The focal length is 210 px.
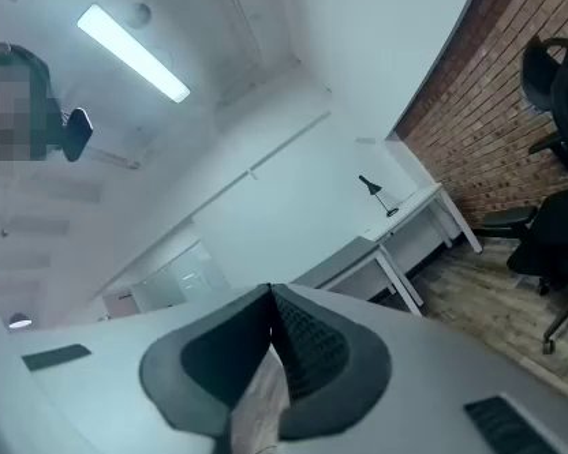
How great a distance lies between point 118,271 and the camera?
2.646 metres

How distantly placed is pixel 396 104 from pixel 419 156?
67.6 cm

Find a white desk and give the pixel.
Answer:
[407,206]

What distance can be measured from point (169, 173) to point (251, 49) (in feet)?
6.074

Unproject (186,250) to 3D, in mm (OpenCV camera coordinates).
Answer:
(-1278, 343, 2581)

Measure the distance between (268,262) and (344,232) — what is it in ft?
2.853

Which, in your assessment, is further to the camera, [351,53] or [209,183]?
[209,183]

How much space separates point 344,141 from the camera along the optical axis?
202.9 cm

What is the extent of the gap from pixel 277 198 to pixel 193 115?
153.7 cm

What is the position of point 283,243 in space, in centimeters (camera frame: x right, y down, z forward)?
(-0.7, 17.7, 222.2)

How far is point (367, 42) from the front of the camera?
37.33 inches

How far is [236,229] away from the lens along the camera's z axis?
231.2cm

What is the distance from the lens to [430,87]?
975 mm

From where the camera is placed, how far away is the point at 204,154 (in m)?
2.287

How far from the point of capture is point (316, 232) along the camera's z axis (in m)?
2.150

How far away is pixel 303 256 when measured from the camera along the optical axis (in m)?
2.189

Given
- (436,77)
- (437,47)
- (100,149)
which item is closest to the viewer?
(437,47)

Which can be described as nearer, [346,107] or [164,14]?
[164,14]
